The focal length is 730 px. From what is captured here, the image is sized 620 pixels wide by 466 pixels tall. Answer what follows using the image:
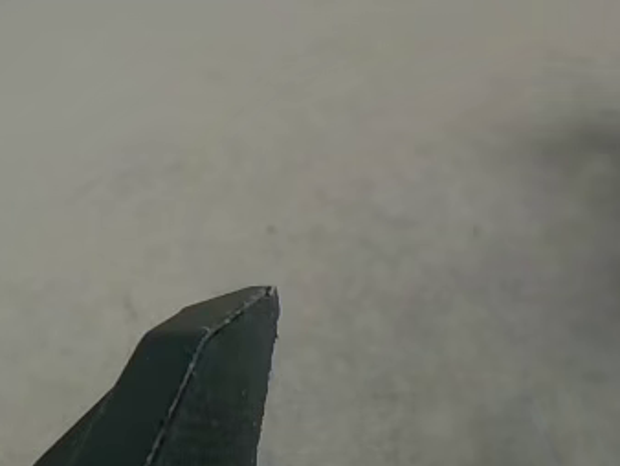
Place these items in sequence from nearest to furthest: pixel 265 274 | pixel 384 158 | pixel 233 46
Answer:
pixel 265 274, pixel 384 158, pixel 233 46

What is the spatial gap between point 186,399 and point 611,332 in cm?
13.7

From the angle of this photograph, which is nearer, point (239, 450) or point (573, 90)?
point (239, 450)

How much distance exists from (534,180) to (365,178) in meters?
0.055

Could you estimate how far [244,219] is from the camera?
21.1 centimetres

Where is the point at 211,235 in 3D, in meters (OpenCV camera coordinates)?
(-0.026, 0.001, 0.205)

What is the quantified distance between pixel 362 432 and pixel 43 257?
0.099 meters

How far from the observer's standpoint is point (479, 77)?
0.928 ft

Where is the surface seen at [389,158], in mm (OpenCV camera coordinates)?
(26, -24, 236)

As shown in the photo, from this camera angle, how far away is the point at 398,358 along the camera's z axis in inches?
6.68

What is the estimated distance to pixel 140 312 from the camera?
0.182 meters

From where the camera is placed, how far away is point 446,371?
0.546 ft

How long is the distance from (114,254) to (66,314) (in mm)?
23

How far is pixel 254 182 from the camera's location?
0.225 m

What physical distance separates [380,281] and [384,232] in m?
0.021

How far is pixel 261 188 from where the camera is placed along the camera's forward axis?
22.3cm

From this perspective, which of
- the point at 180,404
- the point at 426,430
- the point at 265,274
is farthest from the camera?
the point at 265,274

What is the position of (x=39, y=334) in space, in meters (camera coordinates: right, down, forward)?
(-0.062, 0.024, 0.178)

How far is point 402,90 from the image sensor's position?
0.895 feet

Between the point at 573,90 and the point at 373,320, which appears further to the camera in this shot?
the point at 573,90

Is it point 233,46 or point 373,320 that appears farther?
point 233,46

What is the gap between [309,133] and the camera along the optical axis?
9.76 inches

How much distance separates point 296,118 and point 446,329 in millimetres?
108
